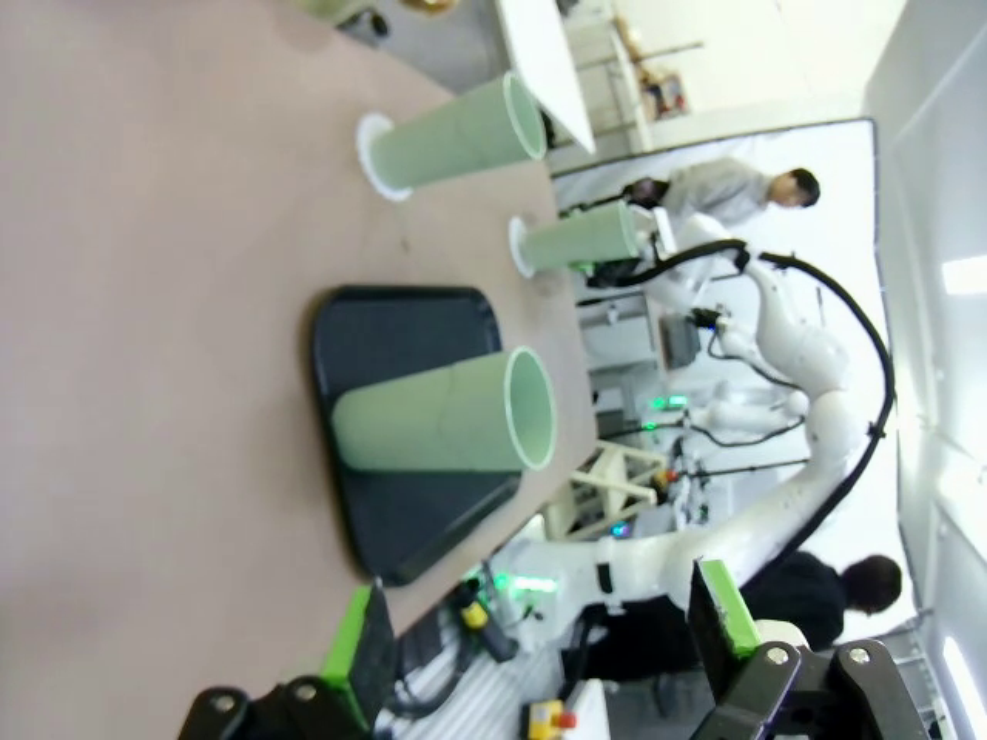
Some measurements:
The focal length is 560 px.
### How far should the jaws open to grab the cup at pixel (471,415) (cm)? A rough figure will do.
Close to 7 cm.

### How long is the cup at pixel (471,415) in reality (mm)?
That's around 172 mm.

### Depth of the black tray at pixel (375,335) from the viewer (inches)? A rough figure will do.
It's about 20 in away.

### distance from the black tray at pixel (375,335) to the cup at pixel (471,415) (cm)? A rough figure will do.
About 18 cm.

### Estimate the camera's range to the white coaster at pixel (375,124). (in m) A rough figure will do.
Around 0.54 m.

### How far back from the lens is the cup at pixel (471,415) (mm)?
It's 367 mm away.

